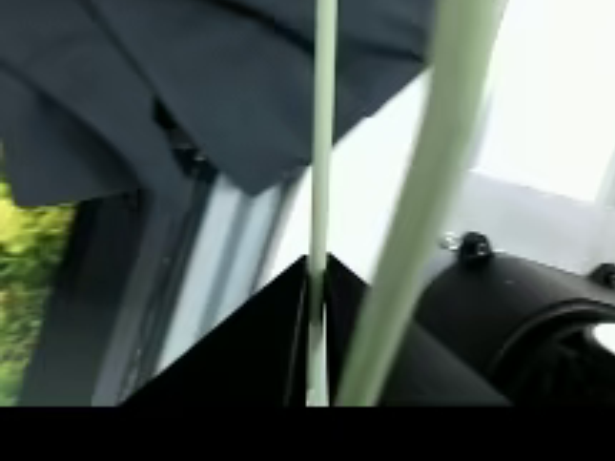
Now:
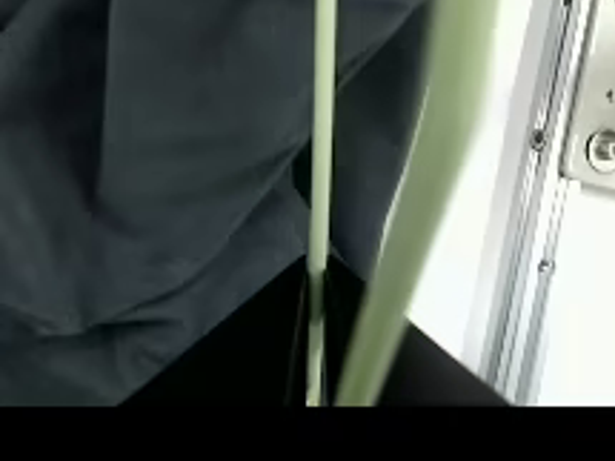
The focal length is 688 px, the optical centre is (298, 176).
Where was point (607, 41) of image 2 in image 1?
out of view
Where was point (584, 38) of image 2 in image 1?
out of view
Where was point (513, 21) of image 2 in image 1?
out of view
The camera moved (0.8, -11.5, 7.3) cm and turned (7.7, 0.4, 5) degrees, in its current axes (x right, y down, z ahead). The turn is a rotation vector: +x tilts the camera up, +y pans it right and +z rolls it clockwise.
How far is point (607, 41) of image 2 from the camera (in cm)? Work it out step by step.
In image 1: out of view, so can't triangulate
Depth ≈ 29.9 cm
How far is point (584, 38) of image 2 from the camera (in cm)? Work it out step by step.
In image 1: out of view, so can't triangulate
Depth ≈ 30.0 cm
